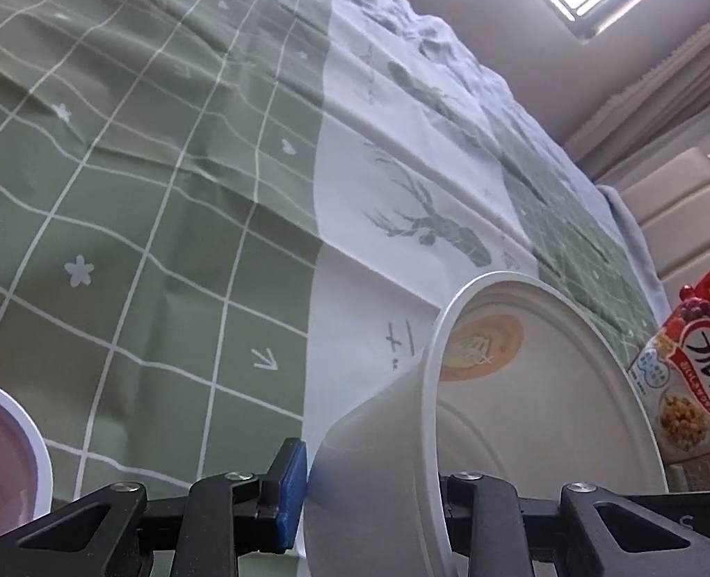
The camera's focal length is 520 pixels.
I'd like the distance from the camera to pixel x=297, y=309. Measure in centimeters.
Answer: Approximately 28.6 centimeters.
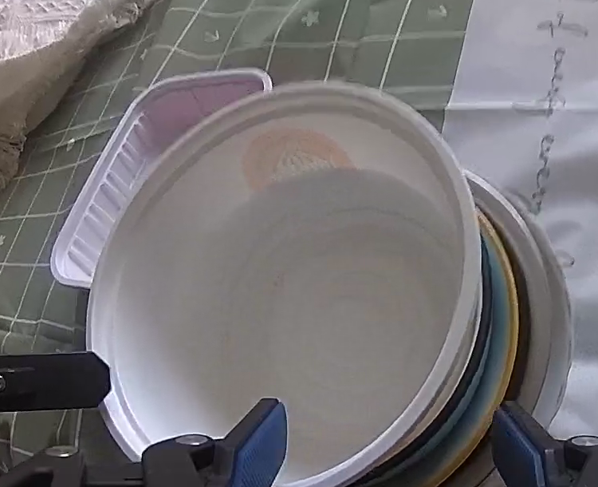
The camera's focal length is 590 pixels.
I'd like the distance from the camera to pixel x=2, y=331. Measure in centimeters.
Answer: Approximately 43.9 centimeters.
